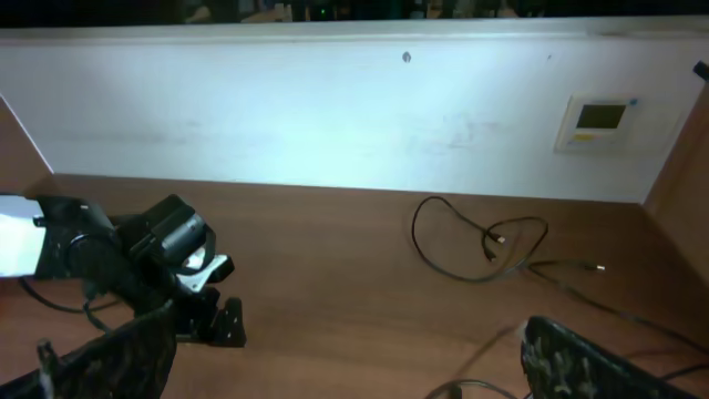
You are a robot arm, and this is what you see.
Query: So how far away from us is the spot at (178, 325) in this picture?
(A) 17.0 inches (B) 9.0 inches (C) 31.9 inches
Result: A
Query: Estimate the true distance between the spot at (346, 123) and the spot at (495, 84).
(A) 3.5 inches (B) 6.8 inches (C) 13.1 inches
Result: C
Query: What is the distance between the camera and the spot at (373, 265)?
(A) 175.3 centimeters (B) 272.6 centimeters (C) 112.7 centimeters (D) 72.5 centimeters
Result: D
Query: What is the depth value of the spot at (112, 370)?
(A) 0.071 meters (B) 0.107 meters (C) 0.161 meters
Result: A
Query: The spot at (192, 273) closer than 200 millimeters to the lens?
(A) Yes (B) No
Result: B
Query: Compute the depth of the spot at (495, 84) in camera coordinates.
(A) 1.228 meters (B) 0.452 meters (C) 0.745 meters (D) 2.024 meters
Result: C
